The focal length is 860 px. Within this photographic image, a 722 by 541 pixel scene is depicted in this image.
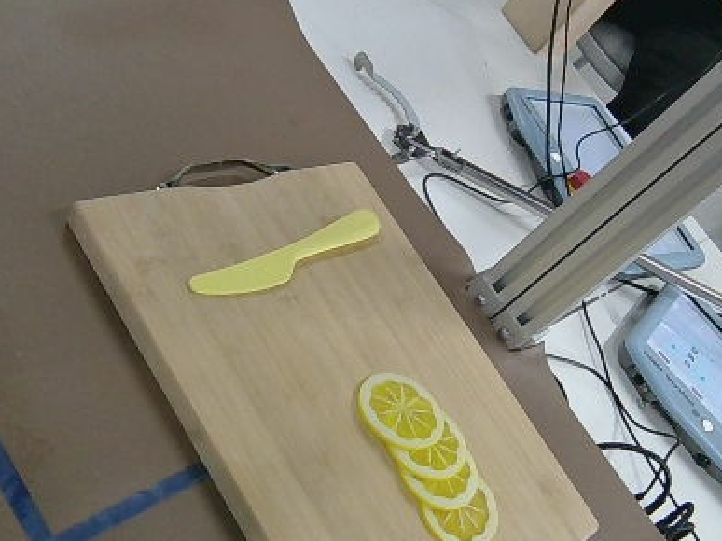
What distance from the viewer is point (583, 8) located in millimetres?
1242

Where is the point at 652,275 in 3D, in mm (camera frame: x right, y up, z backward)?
(345, -5, -1000)

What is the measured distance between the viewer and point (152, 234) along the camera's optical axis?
52.7cm

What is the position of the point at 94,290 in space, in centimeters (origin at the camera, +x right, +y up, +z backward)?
(-15.1, -1.1, -50.5)

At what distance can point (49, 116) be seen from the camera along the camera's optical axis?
22.20 inches

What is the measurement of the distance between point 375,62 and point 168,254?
1.852ft

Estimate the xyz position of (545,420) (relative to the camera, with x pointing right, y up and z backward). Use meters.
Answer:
(0.139, -0.113, -0.639)

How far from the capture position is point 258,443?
0.48m

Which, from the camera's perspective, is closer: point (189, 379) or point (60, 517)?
point (60, 517)

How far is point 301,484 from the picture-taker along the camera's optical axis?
480 mm

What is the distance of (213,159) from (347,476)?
251 millimetres

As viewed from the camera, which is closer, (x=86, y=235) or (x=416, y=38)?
(x=86, y=235)

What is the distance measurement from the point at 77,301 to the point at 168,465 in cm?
10.7

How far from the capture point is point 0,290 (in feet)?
1.56

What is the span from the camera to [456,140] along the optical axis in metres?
1.02

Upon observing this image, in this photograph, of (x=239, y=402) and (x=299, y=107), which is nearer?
(x=239, y=402)

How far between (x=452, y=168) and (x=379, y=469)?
0.50 meters

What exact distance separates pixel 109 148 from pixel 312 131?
179mm

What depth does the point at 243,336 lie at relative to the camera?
0.52m

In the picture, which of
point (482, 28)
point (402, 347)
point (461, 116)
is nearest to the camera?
point (402, 347)

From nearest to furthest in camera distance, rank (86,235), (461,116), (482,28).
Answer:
(86,235) → (461,116) → (482,28)

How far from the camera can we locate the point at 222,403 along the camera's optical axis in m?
0.48

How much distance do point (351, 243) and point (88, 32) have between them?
237 millimetres
